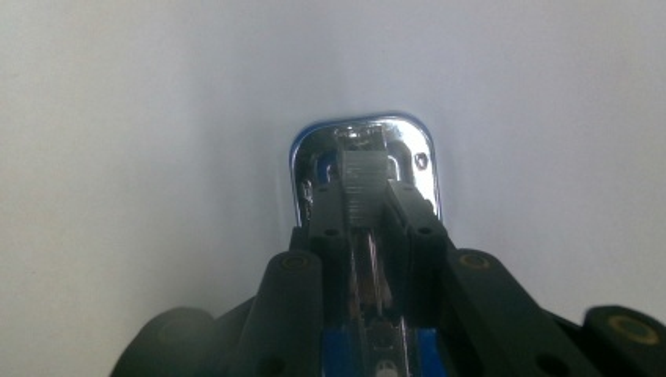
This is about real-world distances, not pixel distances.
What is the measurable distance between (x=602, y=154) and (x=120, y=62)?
0.685 feet

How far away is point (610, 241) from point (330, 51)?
5.53 inches

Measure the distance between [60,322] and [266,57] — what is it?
6.12 inches

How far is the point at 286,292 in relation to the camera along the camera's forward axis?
0.062 meters

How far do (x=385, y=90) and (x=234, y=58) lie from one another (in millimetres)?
66

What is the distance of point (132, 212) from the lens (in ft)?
0.502

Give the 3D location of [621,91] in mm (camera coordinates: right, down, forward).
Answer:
(116, -39, 137)

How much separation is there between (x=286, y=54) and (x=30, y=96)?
0.118 metres

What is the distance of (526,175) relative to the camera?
5.55 inches

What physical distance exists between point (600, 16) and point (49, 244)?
257 millimetres

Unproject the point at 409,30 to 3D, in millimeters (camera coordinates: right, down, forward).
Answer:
(32, -65, 141)

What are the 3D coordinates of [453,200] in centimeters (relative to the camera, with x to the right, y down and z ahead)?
(5.1, 0.5, 14.4)

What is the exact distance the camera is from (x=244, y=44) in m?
0.146

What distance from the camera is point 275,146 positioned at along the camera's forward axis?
147 millimetres

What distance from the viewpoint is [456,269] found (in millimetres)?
68

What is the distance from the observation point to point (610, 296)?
14.1cm

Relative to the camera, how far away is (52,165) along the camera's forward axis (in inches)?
6.08

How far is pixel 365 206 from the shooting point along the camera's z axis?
97mm
